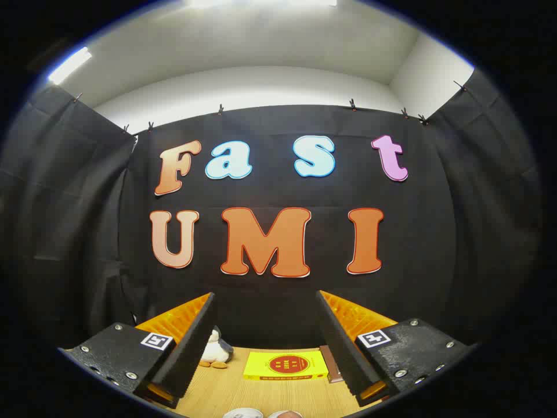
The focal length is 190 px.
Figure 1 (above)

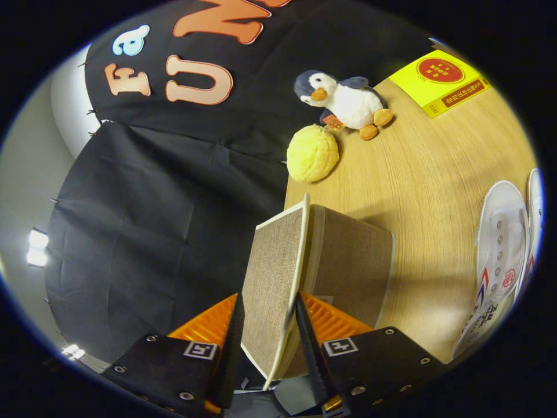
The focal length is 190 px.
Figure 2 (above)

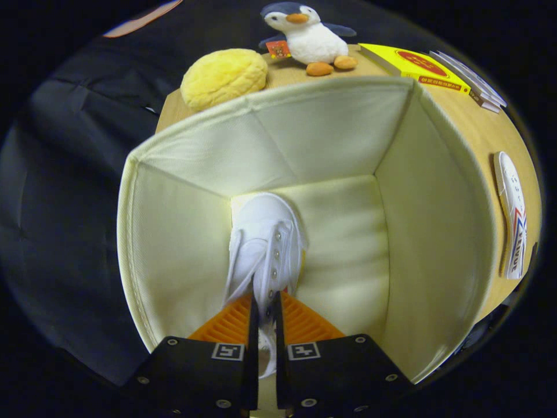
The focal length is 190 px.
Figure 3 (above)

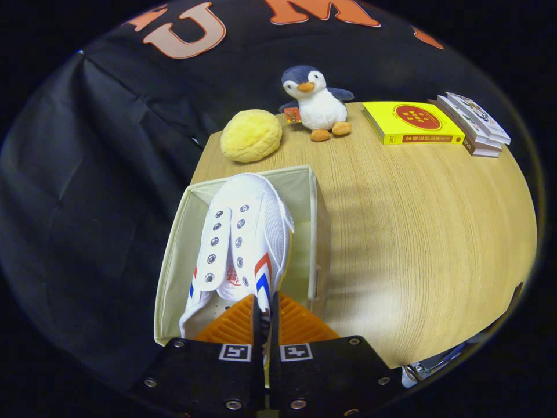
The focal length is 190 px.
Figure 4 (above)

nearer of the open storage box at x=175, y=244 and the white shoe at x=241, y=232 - the white shoe
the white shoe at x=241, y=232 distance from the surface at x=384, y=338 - 30.6 cm
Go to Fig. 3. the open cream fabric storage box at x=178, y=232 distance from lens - 13.1 cm
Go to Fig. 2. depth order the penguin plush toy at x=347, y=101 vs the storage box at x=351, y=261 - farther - the penguin plush toy
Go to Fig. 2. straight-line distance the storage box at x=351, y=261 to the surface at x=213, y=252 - 77.3 cm
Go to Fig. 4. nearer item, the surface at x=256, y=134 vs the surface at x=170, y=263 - the surface at x=170, y=263
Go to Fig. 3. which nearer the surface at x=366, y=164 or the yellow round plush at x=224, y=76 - the surface at x=366, y=164
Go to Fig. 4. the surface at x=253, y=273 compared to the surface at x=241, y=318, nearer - the surface at x=241, y=318
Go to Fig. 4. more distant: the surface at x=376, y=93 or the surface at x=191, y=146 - the surface at x=191, y=146
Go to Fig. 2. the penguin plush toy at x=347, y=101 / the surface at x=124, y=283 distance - 116.5 cm
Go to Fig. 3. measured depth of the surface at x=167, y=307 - 9.9 cm
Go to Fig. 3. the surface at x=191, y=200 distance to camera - 15.4 cm
